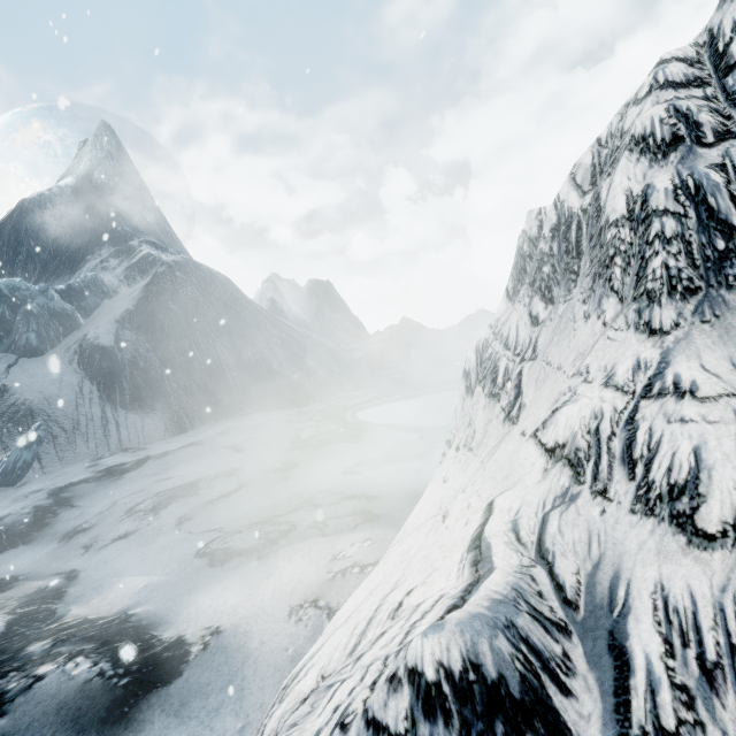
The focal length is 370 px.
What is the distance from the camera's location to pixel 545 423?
7.21ft

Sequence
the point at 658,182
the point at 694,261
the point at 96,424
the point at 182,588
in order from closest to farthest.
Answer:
the point at 694,261 < the point at 658,182 < the point at 182,588 < the point at 96,424

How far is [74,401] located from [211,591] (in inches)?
636

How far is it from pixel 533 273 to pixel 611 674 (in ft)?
8.91

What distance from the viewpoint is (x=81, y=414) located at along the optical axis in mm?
15875

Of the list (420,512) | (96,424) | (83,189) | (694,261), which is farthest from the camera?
(83,189)

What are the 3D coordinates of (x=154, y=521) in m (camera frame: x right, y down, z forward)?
(-4.10, 2.95, 7.07)

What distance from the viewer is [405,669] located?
1.35 metres

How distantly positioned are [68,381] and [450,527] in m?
20.9

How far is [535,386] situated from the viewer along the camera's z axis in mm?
2574

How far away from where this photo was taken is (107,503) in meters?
9.03

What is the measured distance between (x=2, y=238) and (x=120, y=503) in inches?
1536

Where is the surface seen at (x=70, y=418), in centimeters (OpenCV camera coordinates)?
(-1260, 212, 1559)

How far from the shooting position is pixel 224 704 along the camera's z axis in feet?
9.31

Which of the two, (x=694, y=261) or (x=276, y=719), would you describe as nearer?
(x=276, y=719)

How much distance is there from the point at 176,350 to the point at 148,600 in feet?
57.2

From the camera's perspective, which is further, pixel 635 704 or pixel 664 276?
pixel 664 276

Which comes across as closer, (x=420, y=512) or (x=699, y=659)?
(x=699, y=659)

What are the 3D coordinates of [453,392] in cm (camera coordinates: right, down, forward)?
(362, 104, 1553)

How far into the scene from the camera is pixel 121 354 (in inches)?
740

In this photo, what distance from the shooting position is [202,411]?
18.3m

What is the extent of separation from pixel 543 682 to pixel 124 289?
3001cm

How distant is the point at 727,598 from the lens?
1240 mm
